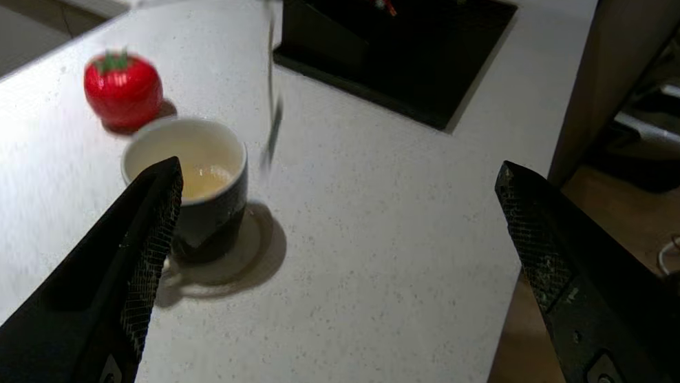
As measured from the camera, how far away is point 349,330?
13.89 inches

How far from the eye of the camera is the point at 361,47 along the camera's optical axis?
1.674ft

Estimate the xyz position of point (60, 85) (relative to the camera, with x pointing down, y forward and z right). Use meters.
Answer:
(-0.130, 0.517, -0.339)

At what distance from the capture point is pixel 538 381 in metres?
1.179

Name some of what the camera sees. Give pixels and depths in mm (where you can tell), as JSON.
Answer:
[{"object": "water", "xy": [204, 178]}, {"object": "cup", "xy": [211, 208], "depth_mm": 315}]

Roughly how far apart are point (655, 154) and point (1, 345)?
1910 millimetres

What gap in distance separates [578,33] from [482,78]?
22.5 centimetres

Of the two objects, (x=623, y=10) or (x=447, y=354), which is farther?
(x=623, y=10)

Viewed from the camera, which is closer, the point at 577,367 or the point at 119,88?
the point at 577,367

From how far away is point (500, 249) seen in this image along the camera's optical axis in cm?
42.3

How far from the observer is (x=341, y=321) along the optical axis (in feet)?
1.173

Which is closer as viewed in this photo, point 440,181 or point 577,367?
point 577,367

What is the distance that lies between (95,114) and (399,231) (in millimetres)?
364

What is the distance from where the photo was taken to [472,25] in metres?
0.673

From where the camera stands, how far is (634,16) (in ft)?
2.768

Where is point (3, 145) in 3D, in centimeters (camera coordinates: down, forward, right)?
(-4.9, 44.1, -35.4)

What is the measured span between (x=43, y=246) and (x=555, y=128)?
554mm

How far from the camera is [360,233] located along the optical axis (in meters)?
0.420
